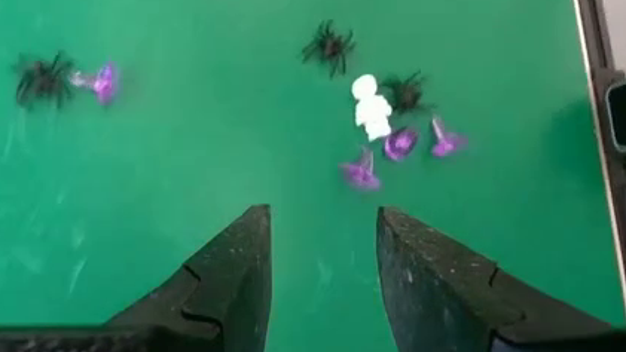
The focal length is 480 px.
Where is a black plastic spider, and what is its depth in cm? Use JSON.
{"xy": [45, 76], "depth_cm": 24.4}
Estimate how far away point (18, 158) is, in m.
0.232
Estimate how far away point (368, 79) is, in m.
0.277
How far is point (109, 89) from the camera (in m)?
0.248
